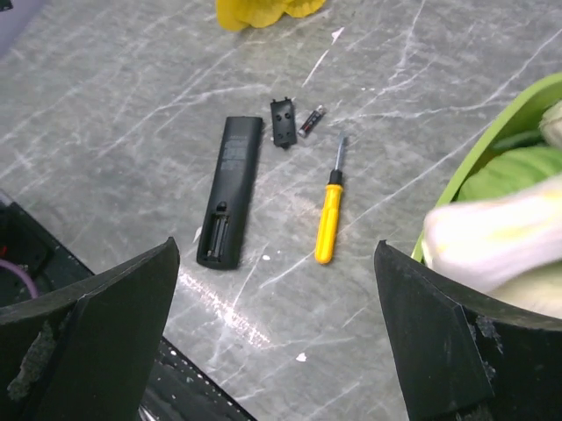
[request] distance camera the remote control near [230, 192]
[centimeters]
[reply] 38.7
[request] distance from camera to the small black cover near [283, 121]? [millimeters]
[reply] 415
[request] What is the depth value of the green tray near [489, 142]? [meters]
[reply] 0.278
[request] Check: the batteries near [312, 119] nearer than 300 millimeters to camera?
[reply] No.
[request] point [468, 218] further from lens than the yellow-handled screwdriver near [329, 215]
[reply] No.
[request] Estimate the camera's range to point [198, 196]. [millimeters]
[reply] 416
